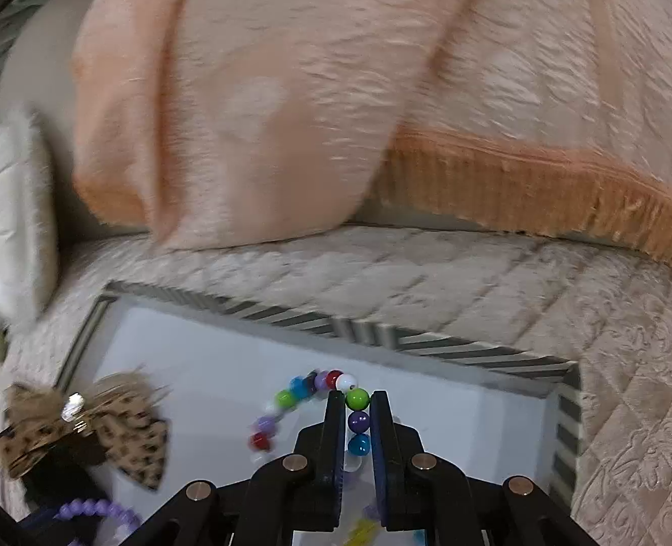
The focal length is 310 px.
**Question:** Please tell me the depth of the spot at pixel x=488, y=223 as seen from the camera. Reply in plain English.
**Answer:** The distance between the lens and the spot at pixel x=488, y=223 is 16.9 cm.

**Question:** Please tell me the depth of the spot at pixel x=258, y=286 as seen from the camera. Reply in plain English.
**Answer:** The distance between the lens and the spot at pixel x=258, y=286 is 22.0 cm.

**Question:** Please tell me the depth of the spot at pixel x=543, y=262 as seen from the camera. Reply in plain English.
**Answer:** The distance between the lens and the spot at pixel x=543, y=262 is 16.9 cm.

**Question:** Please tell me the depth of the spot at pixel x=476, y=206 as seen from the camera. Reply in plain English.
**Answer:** The distance between the lens and the spot at pixel x=476, y=206 is 16.3 cm.

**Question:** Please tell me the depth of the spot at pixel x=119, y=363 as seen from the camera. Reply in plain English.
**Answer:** The distance between the lens and the spot at pixel x=119, y=363 is 20.4 cm.

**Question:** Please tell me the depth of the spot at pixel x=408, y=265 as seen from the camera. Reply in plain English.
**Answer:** The distance between the lens and the spot at pixel x=408, y=265 is 19.5 cm.

